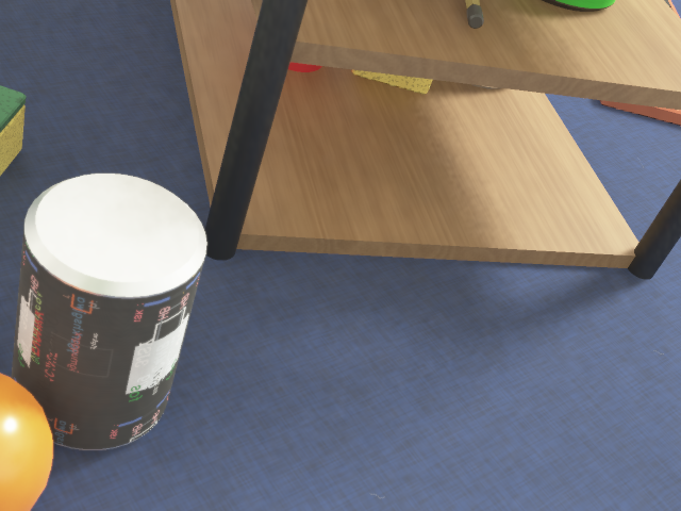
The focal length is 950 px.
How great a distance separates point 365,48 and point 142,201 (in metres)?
0.152

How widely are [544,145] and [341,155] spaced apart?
17.9 cm

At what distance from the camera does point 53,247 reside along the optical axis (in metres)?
0.371

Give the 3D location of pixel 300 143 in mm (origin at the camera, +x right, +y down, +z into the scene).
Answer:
(-27, -76, 641)

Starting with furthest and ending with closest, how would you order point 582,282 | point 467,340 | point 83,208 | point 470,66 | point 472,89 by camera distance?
point 472,89
point 582,282
point 467,340
point 470,66
point 83,208

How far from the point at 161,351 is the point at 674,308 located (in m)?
0.386

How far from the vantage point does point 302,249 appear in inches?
22.76

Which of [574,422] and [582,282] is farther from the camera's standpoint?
[582,282]

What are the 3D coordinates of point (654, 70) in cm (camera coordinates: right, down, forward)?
(18.8, -11.0, 56.8)

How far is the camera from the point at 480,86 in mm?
766

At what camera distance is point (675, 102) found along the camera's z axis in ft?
1.843

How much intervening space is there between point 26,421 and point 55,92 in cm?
31.5

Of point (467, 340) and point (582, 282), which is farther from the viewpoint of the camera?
point (582, 282)

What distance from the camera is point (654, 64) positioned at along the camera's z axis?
57.4cm

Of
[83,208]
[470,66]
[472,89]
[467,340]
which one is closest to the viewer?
[83,208]

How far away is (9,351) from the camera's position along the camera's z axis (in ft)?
1.526

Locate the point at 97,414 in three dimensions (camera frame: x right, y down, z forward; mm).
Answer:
(-106, 70, 416)

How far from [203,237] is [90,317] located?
0.059 m

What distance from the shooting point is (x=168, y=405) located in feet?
1.538

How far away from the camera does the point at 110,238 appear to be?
0.384 m

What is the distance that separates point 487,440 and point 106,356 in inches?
8.68

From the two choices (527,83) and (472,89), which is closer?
(527,83)

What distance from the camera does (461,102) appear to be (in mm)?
742
